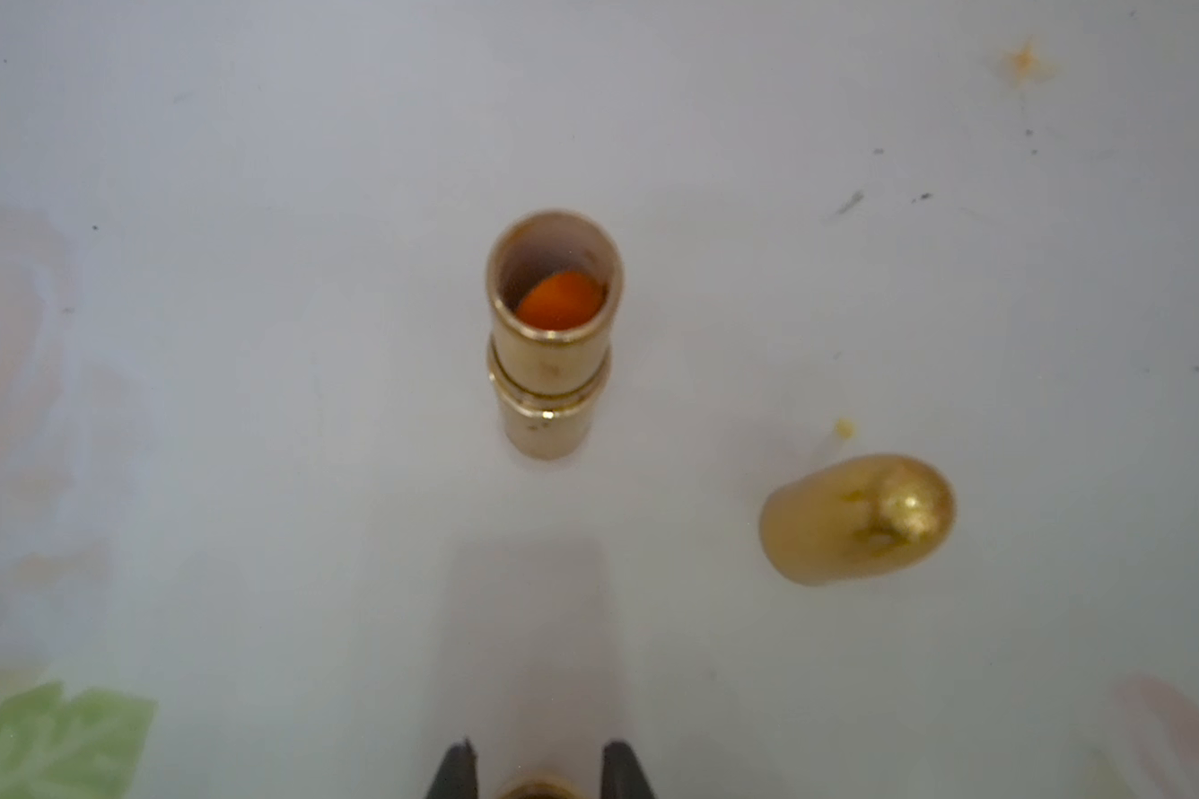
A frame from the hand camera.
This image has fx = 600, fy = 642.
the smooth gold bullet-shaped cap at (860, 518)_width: 1.8cm
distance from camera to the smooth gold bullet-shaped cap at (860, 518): 9.3cm
